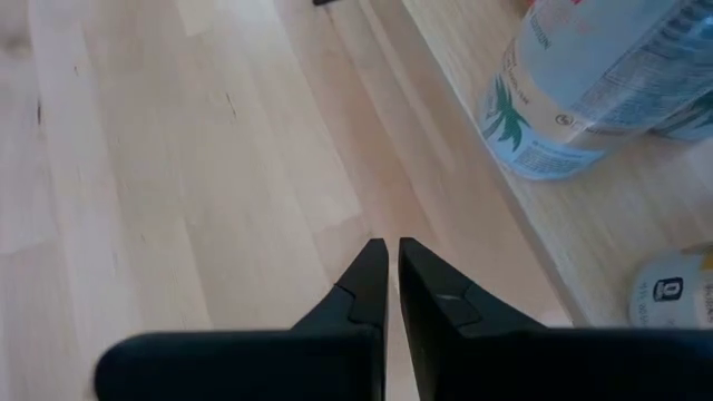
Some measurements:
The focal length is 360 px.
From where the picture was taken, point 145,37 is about 36 centimetres away.
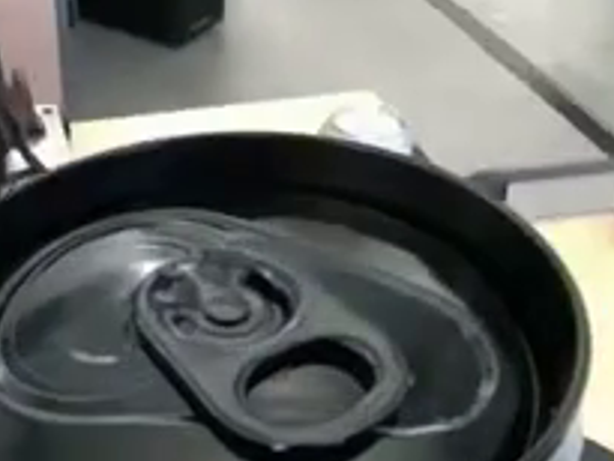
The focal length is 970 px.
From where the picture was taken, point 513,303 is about 9 centimetres away.
